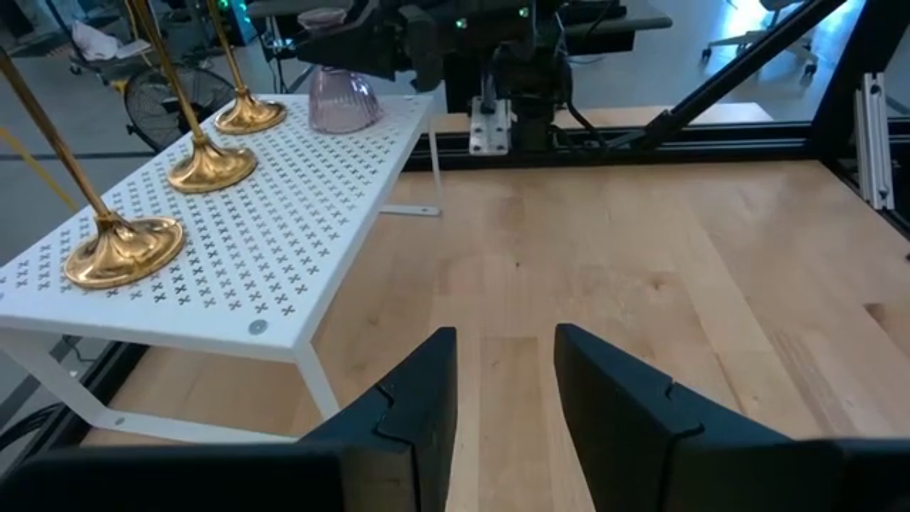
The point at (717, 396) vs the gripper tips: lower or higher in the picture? lower
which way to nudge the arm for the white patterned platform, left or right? left
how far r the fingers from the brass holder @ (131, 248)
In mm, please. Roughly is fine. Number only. 264
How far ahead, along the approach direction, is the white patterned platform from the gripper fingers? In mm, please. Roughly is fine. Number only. 129
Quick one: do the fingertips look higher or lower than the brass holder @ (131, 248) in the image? lower
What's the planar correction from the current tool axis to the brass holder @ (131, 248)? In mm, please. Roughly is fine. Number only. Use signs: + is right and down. (-207, 31)
